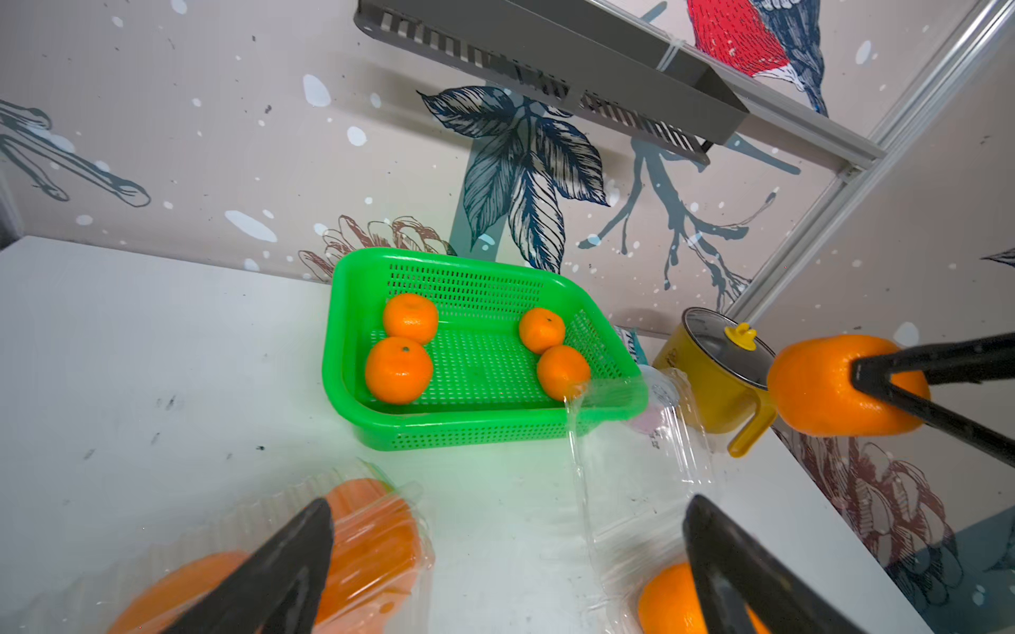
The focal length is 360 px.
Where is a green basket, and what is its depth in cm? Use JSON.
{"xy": [470, 357], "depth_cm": 52.2}
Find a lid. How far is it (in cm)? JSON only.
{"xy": [745, 362], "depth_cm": 52.0}
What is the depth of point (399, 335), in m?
0.458
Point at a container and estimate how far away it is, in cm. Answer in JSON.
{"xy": [375, 597], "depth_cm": 18.8}
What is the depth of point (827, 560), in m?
0.465
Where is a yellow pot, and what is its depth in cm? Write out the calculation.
Location: (713, 348)
Edge pixels: (696, 402), (756, 338)
Size in the image = √((756 - 696)² + (402 - 338)²) = 88 px
Real size ≈ 13.2 cm
Distance from the camera = focal length · real size / size in the image = 360 · 13.2 / 88 = 54.0 cm
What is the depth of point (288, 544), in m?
0.077
